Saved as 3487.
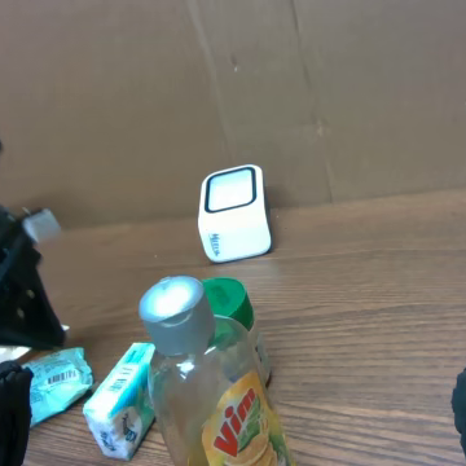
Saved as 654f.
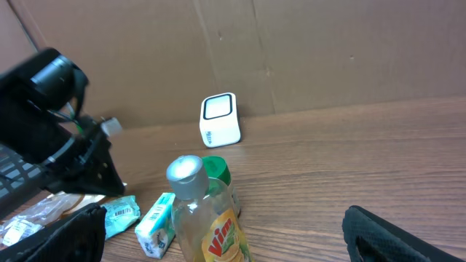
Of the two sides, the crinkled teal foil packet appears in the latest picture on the left.
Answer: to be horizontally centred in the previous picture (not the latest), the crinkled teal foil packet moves right.
